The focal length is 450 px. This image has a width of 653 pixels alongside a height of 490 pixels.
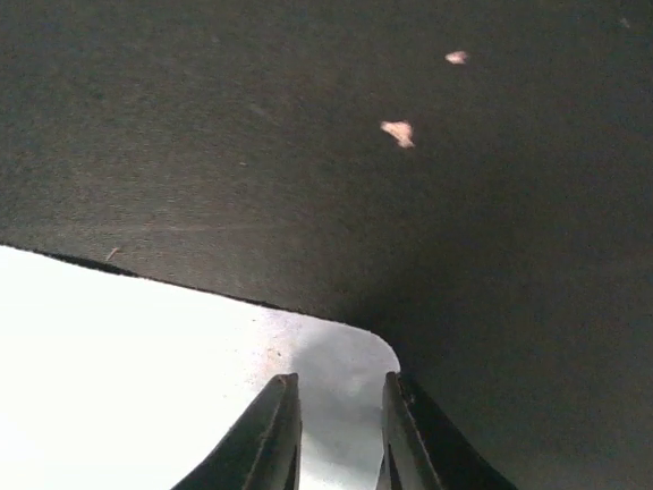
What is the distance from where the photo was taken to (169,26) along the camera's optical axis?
0.09 meters

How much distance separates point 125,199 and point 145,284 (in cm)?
1.9

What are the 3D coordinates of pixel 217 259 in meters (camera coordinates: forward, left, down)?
(0.097, 0.024, 0.003)

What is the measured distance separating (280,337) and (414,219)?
39 mm

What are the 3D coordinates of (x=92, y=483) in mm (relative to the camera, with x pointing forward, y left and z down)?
(107, 57, 58)

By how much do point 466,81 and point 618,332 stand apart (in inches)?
2.38

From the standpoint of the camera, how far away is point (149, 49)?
9.3 cm

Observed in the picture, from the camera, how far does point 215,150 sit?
0.09m

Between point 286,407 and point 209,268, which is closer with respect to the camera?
point 286,407

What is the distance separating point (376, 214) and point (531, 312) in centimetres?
3.8

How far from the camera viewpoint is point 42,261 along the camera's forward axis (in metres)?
0.10

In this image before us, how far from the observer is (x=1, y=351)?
0.10m

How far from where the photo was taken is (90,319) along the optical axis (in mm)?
102

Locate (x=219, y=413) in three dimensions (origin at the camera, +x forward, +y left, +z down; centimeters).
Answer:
(10.2, 2.5, 3.9)

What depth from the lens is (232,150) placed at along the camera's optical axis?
94 mm

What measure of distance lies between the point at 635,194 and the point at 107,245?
11.2 cm

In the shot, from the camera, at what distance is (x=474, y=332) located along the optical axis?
94mm

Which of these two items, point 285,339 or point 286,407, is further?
point 285,339

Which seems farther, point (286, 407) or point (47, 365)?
point (47, 365)

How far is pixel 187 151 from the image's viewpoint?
95mm

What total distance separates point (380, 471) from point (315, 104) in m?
0.08
